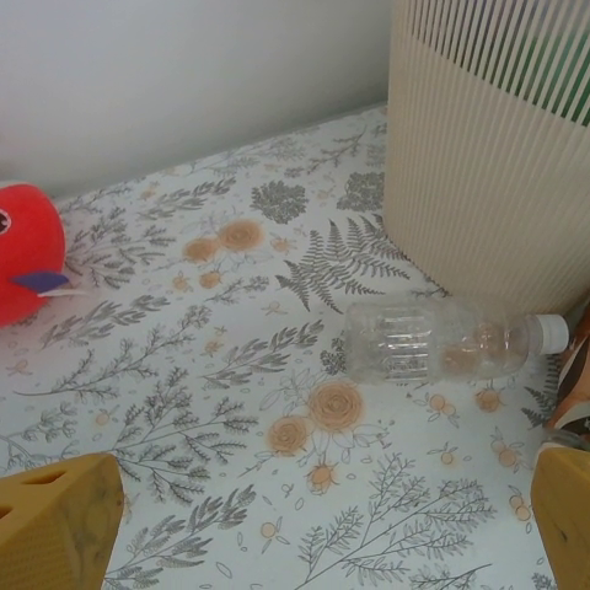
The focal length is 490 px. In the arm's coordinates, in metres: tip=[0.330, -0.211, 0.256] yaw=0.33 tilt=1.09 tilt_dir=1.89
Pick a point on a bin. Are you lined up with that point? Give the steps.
Bin: pixel (519, 160)
Where the gripper would land, going straight down: below the image
Gap right in the image ≈ 0.117 m
Gap up in the image ≈ 0.207 m
Image right, in the arm's axes = (cos(yaw), sin(yaw)) = (cos(0.33), sin(0.33)) = (0.946, 0.324)
Image up, in the arm's axes = (-sin(yaw), cos(yaw)) = (-0.324, 0.946)
Move = gap right × image right + gap up × image up = 0.117 × (0.946, 0.324) + 0.207 × (-0.324, 0.946) = (0.044, 0.234) m
New position = tip + move = (0.330, -0.211) + (0.044, 0.234) = (0.374, 0.023) m
Length of the move = √(0.044² + 0.234²) = 0.238 m
Lined up (within 0.02 m)? 0.238 ≥ 0.02, so no
